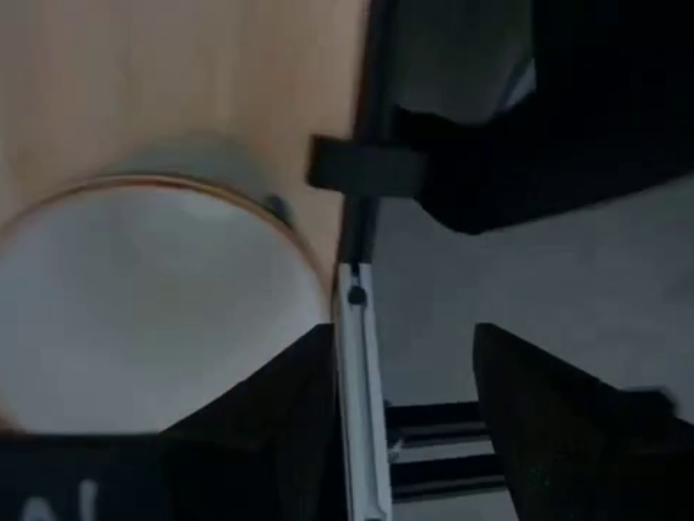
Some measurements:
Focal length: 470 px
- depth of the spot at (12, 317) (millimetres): 244
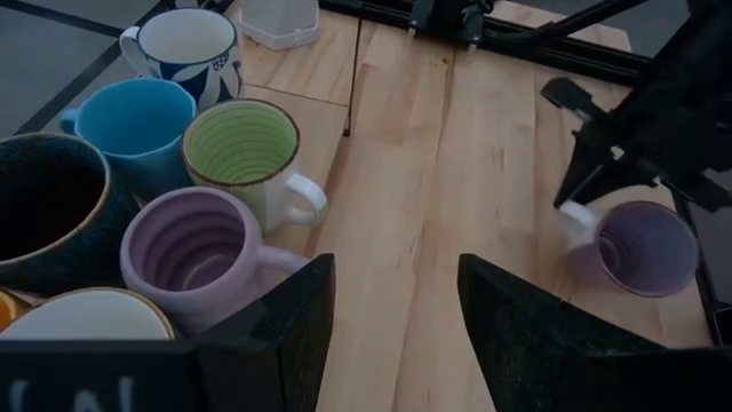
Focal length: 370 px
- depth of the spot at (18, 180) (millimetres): 255
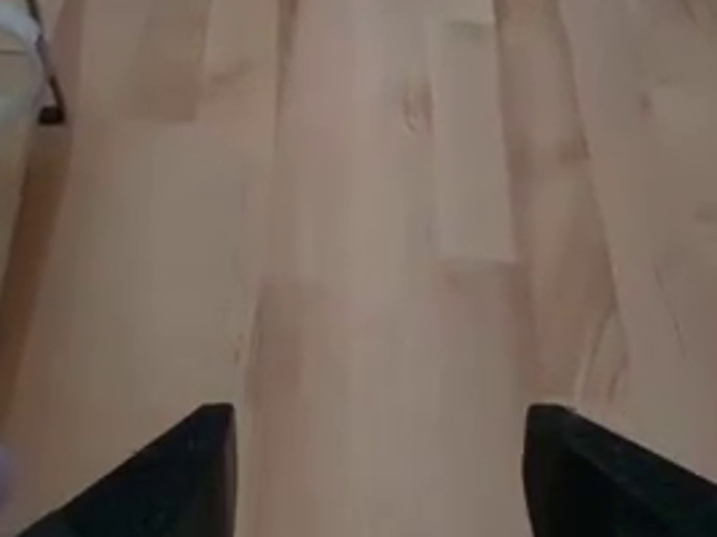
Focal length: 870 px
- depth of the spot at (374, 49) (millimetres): 558
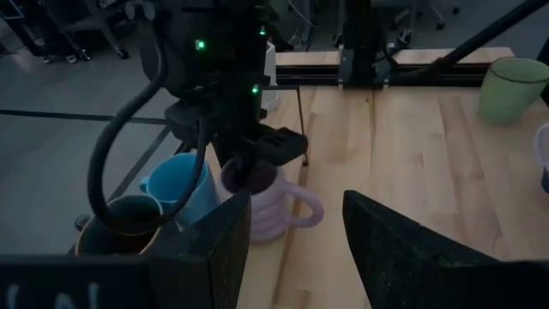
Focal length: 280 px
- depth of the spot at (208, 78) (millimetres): 260
